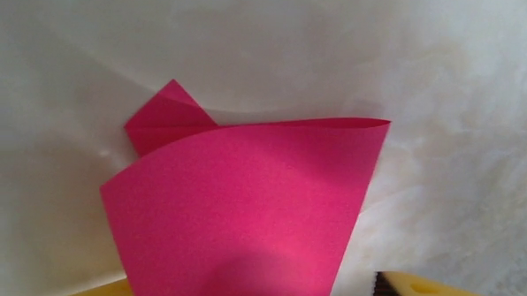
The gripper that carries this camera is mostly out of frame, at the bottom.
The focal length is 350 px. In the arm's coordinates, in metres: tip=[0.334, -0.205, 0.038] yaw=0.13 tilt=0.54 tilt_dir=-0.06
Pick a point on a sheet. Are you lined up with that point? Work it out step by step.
Sheet: pixel (248, 227)
Where the gripper would land: (259, 257)
Gap right in the image ≈ -0.003 m
Gap up in the image ≈ 0.015 m
Image right, in the arm's axes = (cos(yaw), sin(yaw)) = (cos(0.13), sin(0.13)) = (0.992, 0.130)
Image up, in the arm's axes = (-sin(yaw), cos(yaw)) = (-0.130, 0.992)
Move = gap right × image right + gap up × image up = -0.003 × (0.992, 0.130) + 0.015 × (-0.130, 0.992) = (-0.005, 0.014) m
Goal = tip + move = (0.334, -0.205) + (-0.005, 0.014) = (0.329, -0.191) m
Length of the move = √((-0.005)² + 0.014²) = 0.015 m
Lined up (within 0.02 m)? 0.015 < 0.02, so yes
